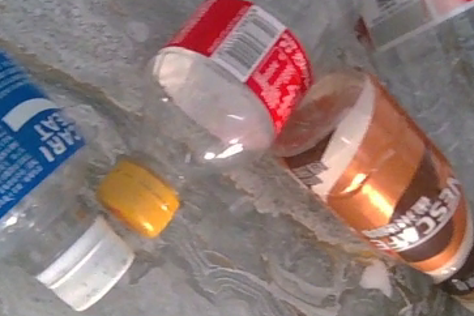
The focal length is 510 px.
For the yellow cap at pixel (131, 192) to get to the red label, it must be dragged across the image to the right.
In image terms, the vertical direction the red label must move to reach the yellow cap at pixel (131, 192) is down.
